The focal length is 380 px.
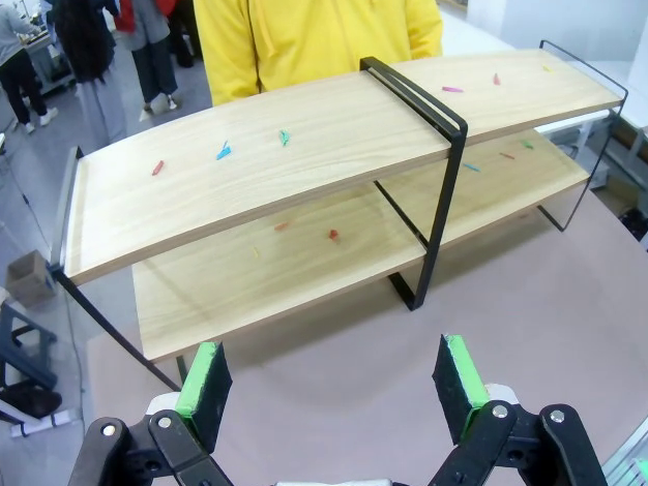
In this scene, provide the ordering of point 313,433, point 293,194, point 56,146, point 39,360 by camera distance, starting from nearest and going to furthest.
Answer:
point 293,194 < point 313,433 < point 39,360 < point 56,146

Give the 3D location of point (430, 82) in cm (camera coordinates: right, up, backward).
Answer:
(14.0, 21.2, -45.2)

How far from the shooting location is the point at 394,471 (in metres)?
0.460

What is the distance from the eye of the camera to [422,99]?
1.316 feet

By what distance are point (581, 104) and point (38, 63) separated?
452.7cm

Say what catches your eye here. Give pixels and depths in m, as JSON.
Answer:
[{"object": "shelves", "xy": [303, 150], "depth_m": 0.368}]

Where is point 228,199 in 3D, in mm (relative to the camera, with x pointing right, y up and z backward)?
(-86, 40, -329)

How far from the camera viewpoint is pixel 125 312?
1.593 meters

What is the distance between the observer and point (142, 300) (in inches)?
18.86

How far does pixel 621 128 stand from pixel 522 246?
2.619 metres

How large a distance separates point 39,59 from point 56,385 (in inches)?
136.14

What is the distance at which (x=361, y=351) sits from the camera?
585mm

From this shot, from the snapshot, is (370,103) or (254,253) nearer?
(370,103)

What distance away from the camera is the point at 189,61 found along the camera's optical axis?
3178 mm

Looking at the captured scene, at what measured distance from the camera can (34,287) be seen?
1.591m

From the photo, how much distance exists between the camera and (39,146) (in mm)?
2679

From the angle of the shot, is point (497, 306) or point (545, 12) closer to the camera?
point (497, 306)

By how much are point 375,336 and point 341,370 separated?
0.266ft
